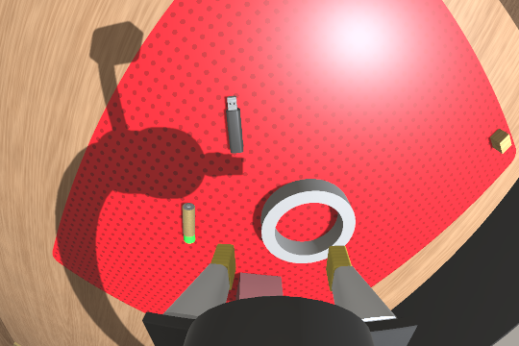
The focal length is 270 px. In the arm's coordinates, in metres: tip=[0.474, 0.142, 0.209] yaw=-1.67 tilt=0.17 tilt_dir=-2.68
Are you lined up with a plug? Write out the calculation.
Plug: at (234, 126)
Where the gripper would land: (269, 153)
Offset right in the image ≈ -0.031 m
Offset up in the image ≈ 0.033 m
Image right, in the arm's axes = (cos(yaw), sin(yaw)) = (cos(-1.67), sin(-1.67)) = (-0.099, -0.995)
Image up, in the arm's axes = (-sin(yaw), cos(yaw)) = (0.995, -0.099)
Move = offset right * image right + offset up * image up = -0.031 * (-0.099, -0.995) + 0.033 * (0.995, -0.099) = (0.036, 0.028) m
Goal = tip + move = (0.474, 0.142) + (0.036, 0.028) = (0.510, 0.170) m
Length of the move = sqrt(0.036^2 + 0.028^2) = 0.046 m
Lined up (within 0.02 m)? 0.046 >= 0.02, so no
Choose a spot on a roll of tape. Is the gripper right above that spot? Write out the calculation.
Roll of tape: at (297, 197)
Where the gripper would land: (269, 153)
Offset right in the image ≈ 0.026 m
Offset up in the image ≈ -0.038 m
Image right, in the arm's axes = (cos(yaw), sin(yaw)) = (cos(-1.67), sin(-1.67)) = (-0.099, -0.995)
Image up, in the arm's axes = (-sin(yaw), cos(yaw)) = (0.995, -0.099)
Move = offset right * image right + offset up * image up = 0.026 * (-0.099, -0.995) + (-0.038) * (0.995, -0.099) = (-0.040, -0.022) m
Goal = tip + move = (0.474, 0.142) + (-0.040, -0.022) = (0.434, 0.120) m
Length of the move = sqrt((-0.040)^2 + (-0.022)^2) = 0.046 m
Lined up (within 0.02 m)? 0.046 >= 0.02, so no
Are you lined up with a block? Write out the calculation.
Block: at (501, 140)
Where the gripper would land: (269, 153)
Offset right in the image ≈ 0.287 m
Offset up in the image ≈ 0.024 m
Image right, in the arm's axes = (cos(yaw), sin(yaw)) = (cos(-1.67), sin(-1.67)) = (-0.099, -0.995)
Image up, in the arm's axes = (-sin(yaw), cos(yaw)) = (0.995, -0.099)
Move = offset right * image right + offset up * image up = 0.287 * (-0.099, -0.995) + 0.024 * (0.995, -0.099) = (-0.005, -0.288) m
Goal = tip + move = (0.474, 0.142) + (-0.005, -0.288) = (0.469, -0.146) m
Length of the move = sqrt((-0.005)^2 + (-0.288)^2) = 0.288 m
Lined up (within 0.02 m)? 0.288 >= 0.02, so no
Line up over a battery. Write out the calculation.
Battery: at (188, 222)
Where the gripper would land: (269, 153)
Offset right in the image ≈ -0.091 m
Offset up in the image ≈ -0.072 m
Image right, in the arm's axes = (cos(yaw), sin(yaw)) = (cos(-1.67), sin(-1.67)) = (-0.099, -0.995)
Image up, in the arm's axes = (-sin(yaw), cos(yaw)) = (0.995, -0.099)
Move = offset right * image right + offset up * image up = -0.091 * (-0.099, -0.995) + (-0.072) * (0.995, -0.099) = (-0.063, 0.098) m
Goal = tip + move = (0.474, 0.142) + (-0.063, 0.098) = (0.411, 0.240) m
Length of the move = sqrt((-0.063)^2 + 0.098^2) = 0.117 m
Already lined up (within 0.02 m)? 0.117 >= 0.02, so no
